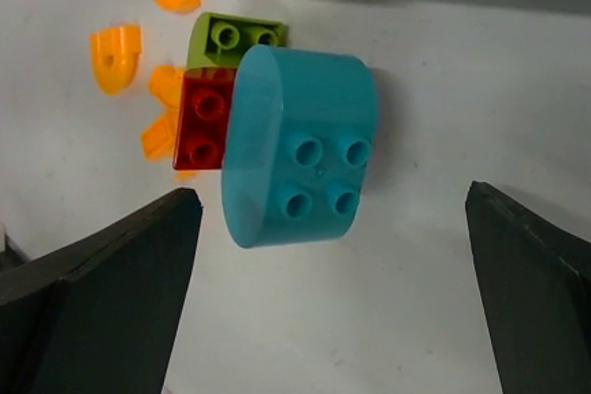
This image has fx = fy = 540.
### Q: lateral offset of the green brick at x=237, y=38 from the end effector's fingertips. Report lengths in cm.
Left 3.8 centimetres.

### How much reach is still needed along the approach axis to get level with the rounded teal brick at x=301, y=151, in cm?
Approx. 1.0 centimetres.

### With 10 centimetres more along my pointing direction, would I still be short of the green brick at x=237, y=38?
No.

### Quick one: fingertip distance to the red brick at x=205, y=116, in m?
Approx. 0.051 metres.

